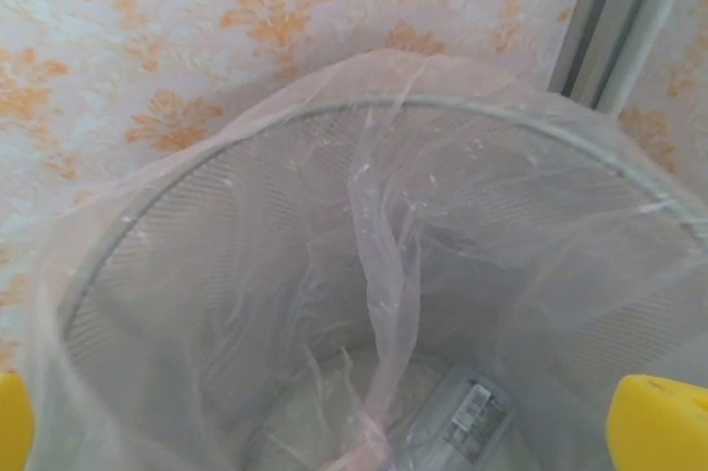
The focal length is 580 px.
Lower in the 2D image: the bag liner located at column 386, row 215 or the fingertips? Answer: The fingertips
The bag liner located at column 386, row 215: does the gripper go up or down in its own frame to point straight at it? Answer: Down
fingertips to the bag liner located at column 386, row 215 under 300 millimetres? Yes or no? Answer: Yes
